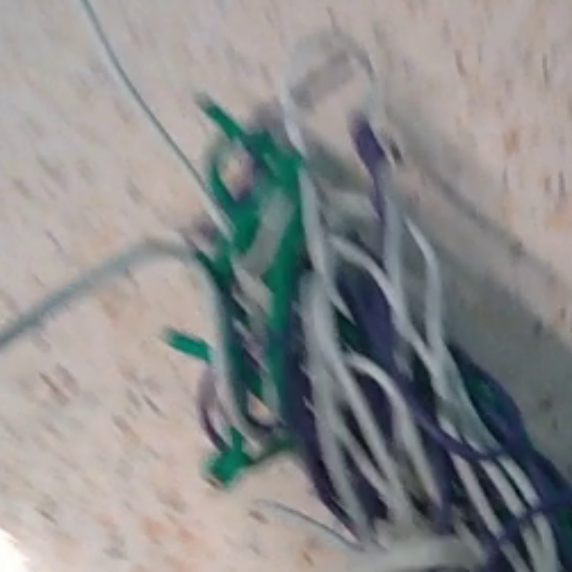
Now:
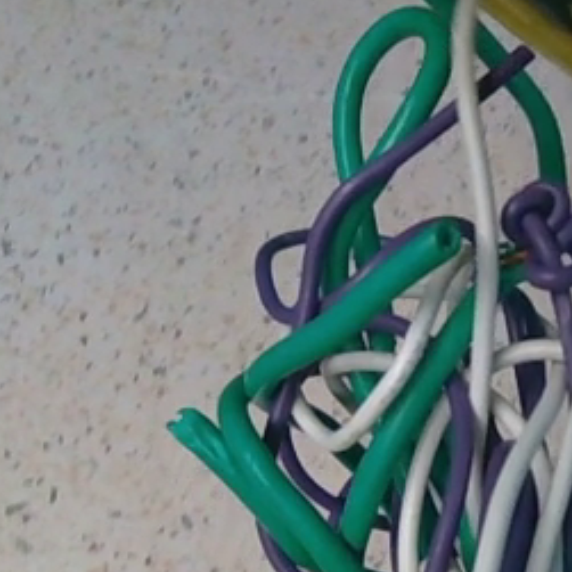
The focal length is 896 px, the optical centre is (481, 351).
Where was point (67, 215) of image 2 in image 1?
out of view
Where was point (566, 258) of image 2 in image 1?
moved
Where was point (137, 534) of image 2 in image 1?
out of view
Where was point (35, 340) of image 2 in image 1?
out of view
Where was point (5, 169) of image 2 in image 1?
out of view
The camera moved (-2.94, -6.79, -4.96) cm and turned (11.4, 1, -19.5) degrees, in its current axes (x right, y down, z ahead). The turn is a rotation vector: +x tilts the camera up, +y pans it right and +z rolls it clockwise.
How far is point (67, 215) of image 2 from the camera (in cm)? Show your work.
In image 1: out of view, so can't triangulate
Depth: about 28.6 cm
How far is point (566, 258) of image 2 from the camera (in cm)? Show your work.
In image 1: it moved, so can't triangulate
Depth: about 8.4 cm
